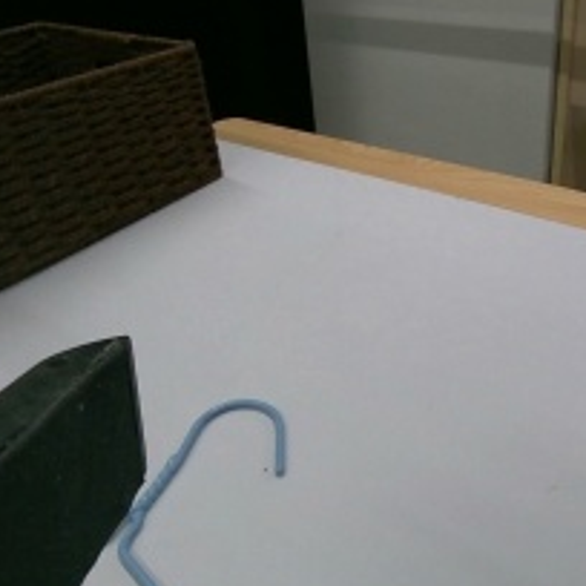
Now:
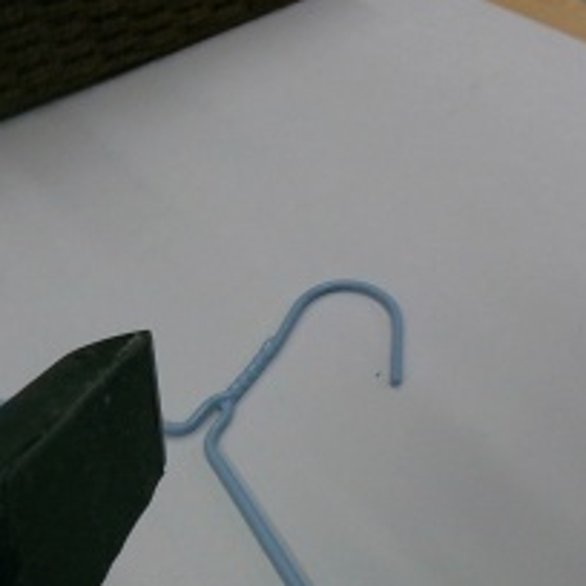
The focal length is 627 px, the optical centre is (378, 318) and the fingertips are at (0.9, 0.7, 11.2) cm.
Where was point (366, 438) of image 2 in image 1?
[259, 522]
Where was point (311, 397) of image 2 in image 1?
[211, 497]
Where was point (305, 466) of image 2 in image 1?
[207, 553]
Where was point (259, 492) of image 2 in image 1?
[168, 581]
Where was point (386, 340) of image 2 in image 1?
[272, 441]
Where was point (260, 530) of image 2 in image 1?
out of view
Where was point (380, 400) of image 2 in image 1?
[270, 490]
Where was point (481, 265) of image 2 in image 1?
[349, 371]
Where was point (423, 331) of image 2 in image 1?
[307, 431]
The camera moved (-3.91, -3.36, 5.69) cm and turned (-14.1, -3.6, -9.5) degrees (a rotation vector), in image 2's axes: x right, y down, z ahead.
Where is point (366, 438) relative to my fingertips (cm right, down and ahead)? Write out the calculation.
Same point in image 1: (259, 522)
Lens distortion: small
Without the rotation = (259, 522) rotated by (14.1, 3.6, 9.5) degrees = (286, 343)
Parallax in y = 343 - 438 = -95 px
Pixels from centre = 343 - 318 = 25 px
Depth = (focal length * move down - pixels from centre * move ahead) / parallax = (627 * (-3.36) - 25 * 5.69) / (-95) = (-2106.72 - 142.25) / (-95) = -2248.97 / (-95) = 23.7 cm
Right of the camera = (x - centre x) * depth / focal length = (366 - 378) * 23.7 / 627 = -0.5 cm
Down from the camera = (y - centre y) * depth / focal length = (438 - 318) * 23.7 / 627 = 4.5 cm
Offset = (right, down, depth) - fingertips = (-0.5, 4.5, 23.7) - (0.9, 0.7, 11.2) = (-1.4, 3.8, 12.5) cm
Between the fingers? no
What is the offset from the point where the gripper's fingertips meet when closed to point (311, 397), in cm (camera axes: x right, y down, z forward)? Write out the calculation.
Same point in image 1: (211, 497)
Lens distortion: small
Without the rotation = (211, 497) rotated by (14.1, 3.6, 9.5) degrees = (244, 312)
Parallax in y = 312 - 397 = -85 px
Pixels from centre = 312 - 318 = -6 px
Depth = (focal length * move down - pixels from centre * move ahead) / parallax = (627 * (-3.36) - (-6) * 5.69) / (-85) = (-2106.72 - (-34.14)) / (-85) = -2072.58 / (-85) = 24.4 cm
Right of the camera = (x - centre x) * depth / focal length = (311 - 378) * 24.4 / 627 = -2.6 cm
Down from the camera = (y - centre y) * depth / focal length = (397 - 318) * 24.4 / 627 = 3.1 cm
Offset = (right, down, depth) - fingertips = (-2.6, 3.1, 24.4) - (0.9, 0.7, 11.2) = (-3.5, 2.4, 13.2) cm
Between the fingers? no
